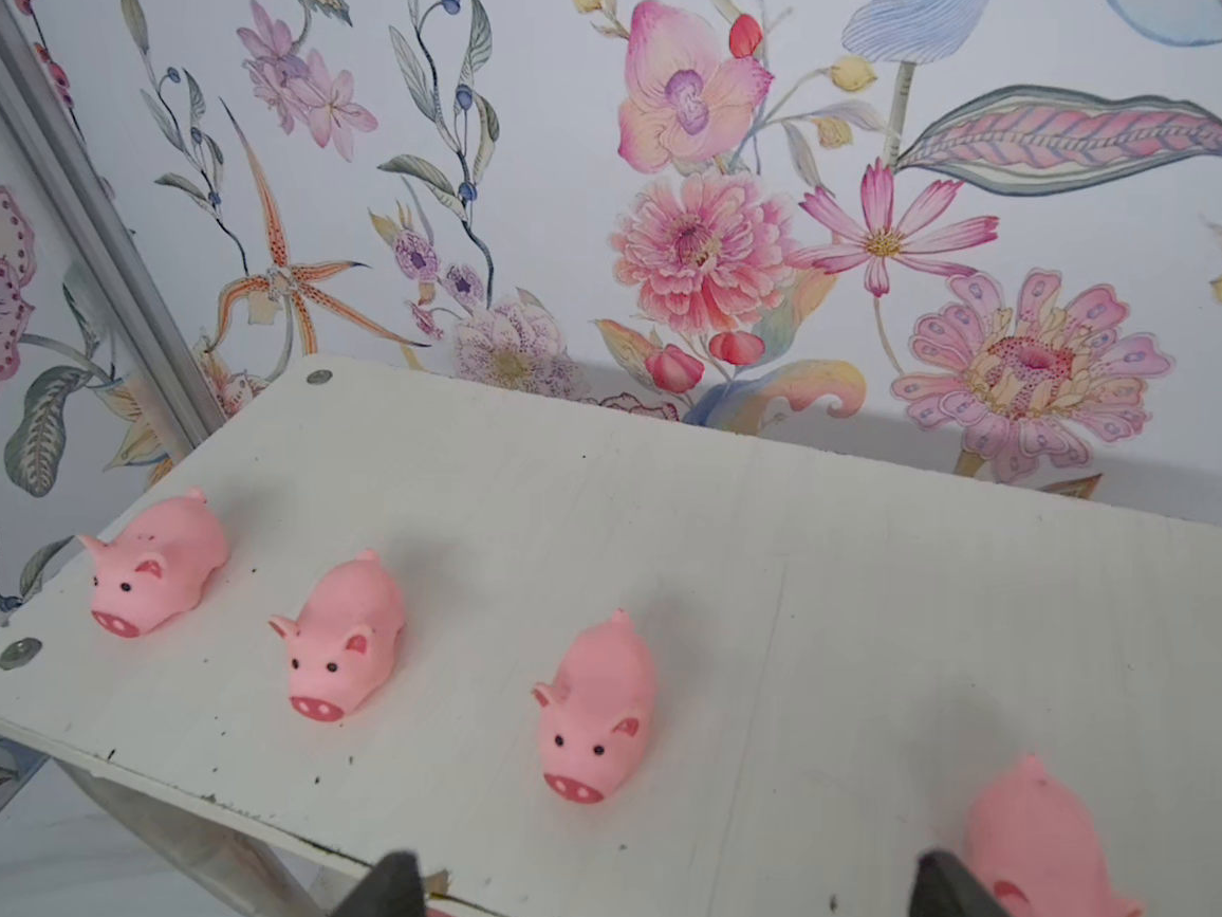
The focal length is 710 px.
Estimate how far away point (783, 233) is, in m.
0.432
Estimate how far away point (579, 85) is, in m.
0.410
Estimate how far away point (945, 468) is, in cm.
50.7
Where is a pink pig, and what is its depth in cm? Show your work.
Position in the image: (155, 568)
Edge pixels: (134, 518), (176, 615)
Span in the image = sqrt((176 - 134)^2 + (615 - 518)^2) = 106 px
Real span ≈ 3.5 cm
Depth = focal length * real span / span in the image = 710 * 3.5 / 106 = 23.4 cm
